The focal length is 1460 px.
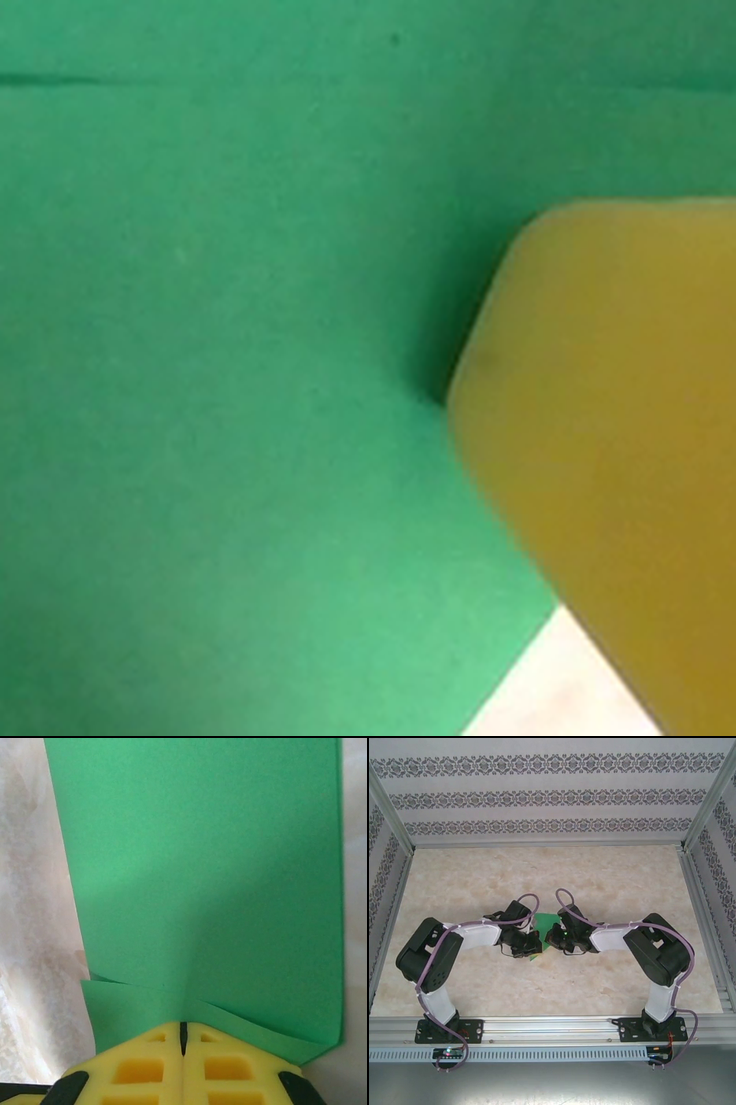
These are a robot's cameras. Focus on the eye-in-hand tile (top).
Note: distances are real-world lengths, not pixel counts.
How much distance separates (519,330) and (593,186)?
13 millimetres

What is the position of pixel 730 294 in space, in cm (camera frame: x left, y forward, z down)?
(-1.7, 7.2, -0.3)

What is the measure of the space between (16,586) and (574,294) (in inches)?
1.30

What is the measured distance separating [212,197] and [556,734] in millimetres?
53

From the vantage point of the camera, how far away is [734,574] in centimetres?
6.9

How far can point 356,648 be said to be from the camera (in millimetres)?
88

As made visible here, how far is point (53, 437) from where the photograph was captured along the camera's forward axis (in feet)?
0.232

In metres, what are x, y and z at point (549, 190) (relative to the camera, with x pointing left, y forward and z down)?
(-0.010, 0.088, -0.010)

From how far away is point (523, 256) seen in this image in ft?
0.274

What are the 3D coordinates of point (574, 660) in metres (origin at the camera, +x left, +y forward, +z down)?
(-0.015, 0.105, 0.021)

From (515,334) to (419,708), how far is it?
0.027 metres

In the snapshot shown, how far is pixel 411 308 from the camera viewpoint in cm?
8.4

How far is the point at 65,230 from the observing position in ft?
0.224

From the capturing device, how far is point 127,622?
7.6 centimetres

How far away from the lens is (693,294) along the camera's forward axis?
7.4 cm

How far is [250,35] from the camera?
0.072 m

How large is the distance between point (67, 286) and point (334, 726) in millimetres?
35

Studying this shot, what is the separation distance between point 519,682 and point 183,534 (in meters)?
0.035
